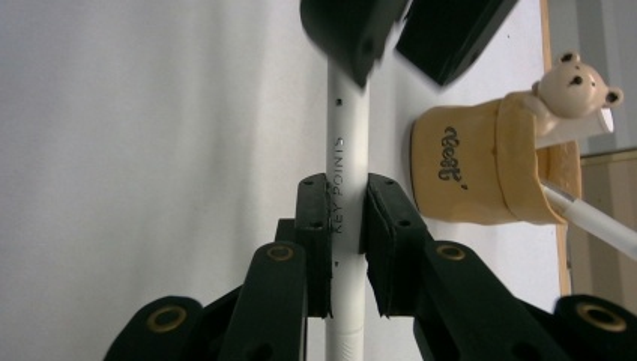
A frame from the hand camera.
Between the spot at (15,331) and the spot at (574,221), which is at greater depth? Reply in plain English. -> The spot at (574,221) is deeper.
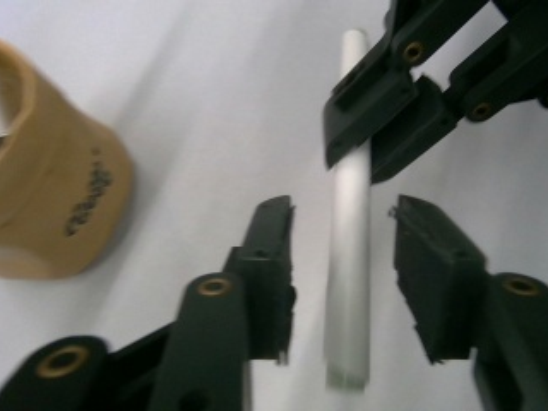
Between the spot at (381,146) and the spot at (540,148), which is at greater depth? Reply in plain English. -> The spot at (540,148) is deeper.
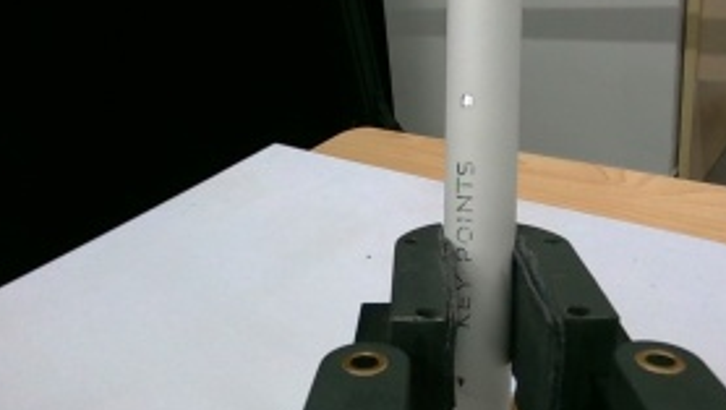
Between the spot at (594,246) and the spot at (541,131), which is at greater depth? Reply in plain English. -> The spot at (541,131) is deeper.
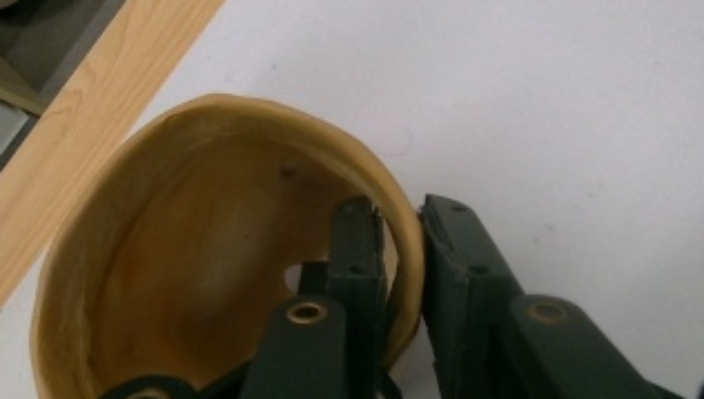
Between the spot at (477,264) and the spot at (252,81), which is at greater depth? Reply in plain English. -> The spot at (252,81) is deeper.
